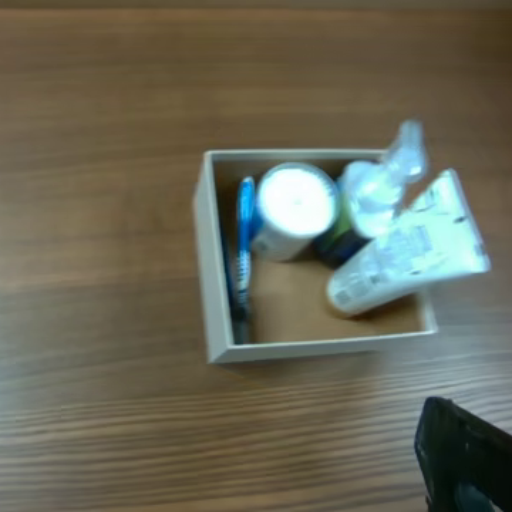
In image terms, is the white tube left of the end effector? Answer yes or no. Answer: No.
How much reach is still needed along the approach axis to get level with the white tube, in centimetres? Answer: 25.8
